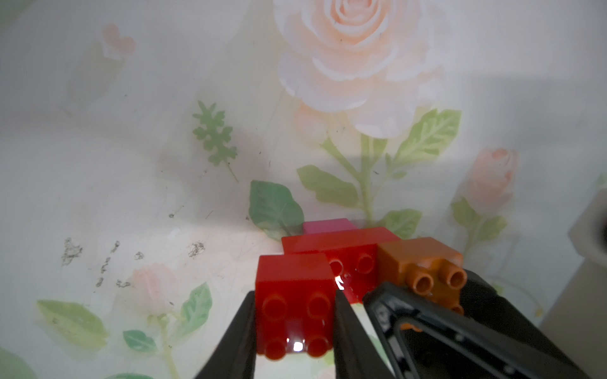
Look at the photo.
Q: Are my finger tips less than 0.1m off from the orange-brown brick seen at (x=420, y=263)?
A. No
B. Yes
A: B
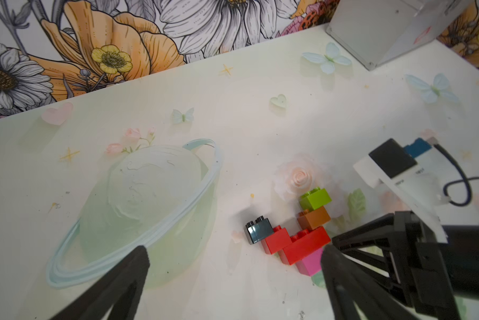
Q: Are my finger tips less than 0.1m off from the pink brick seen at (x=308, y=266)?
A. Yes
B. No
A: B
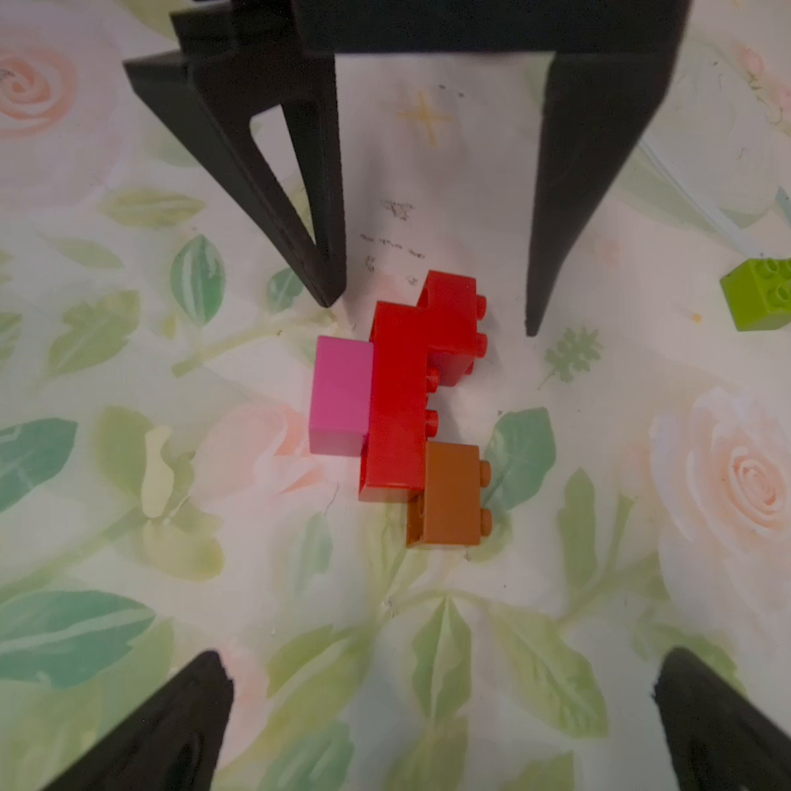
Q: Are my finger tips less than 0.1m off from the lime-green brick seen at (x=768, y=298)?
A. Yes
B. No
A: B
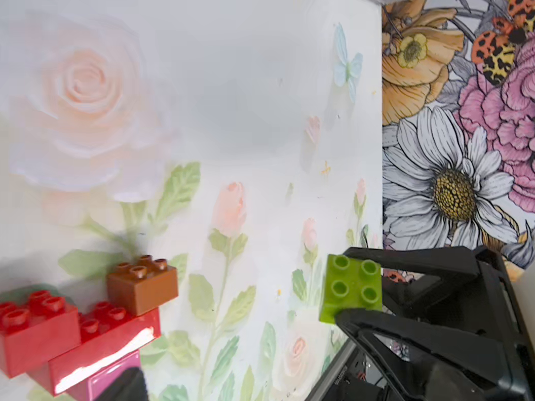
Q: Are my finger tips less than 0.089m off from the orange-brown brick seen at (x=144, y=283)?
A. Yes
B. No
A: B
